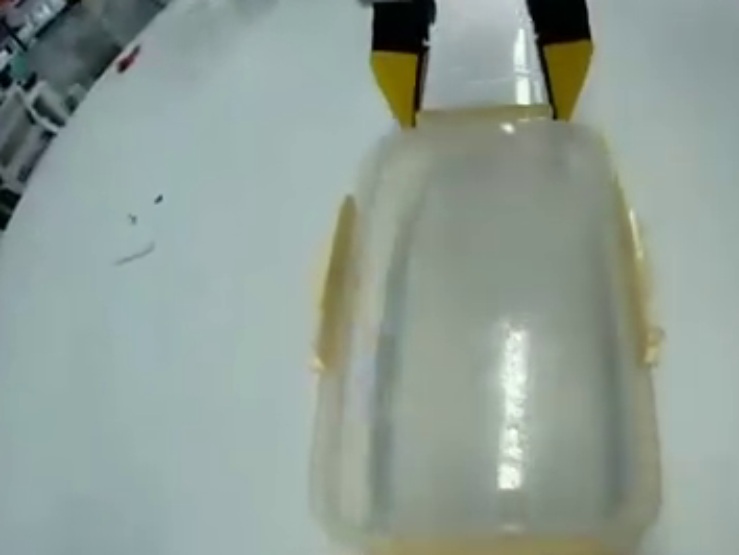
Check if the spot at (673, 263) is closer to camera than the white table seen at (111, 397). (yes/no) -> yes
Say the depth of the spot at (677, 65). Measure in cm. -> 25.2 cm
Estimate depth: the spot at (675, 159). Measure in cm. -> 21.1 cm
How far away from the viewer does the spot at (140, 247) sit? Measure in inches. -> 13.9 in
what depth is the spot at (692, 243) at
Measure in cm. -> 18.3 cm
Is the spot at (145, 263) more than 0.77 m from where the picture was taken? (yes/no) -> no
